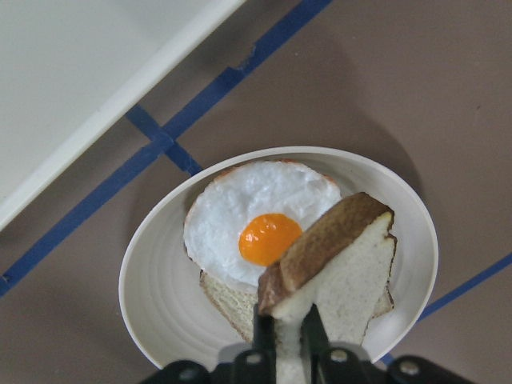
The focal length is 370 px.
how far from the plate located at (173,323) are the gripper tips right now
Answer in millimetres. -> 123
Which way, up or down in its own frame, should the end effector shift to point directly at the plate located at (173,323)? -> down
